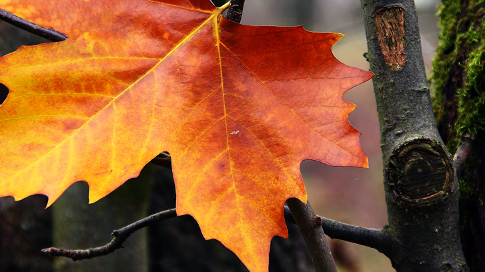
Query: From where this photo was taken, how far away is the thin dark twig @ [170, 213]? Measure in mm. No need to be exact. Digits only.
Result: 207
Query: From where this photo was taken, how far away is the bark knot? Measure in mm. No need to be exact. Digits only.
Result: 233
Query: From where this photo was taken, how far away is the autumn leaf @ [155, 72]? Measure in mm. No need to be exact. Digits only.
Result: 197
